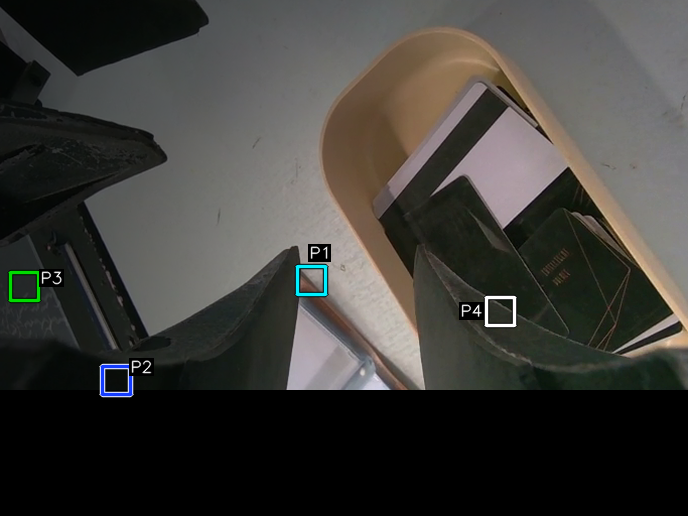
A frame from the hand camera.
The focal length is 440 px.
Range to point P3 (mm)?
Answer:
556 mm
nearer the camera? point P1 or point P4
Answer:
point P4
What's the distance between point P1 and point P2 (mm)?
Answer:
253 mm
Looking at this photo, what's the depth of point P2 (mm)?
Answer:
42 mm
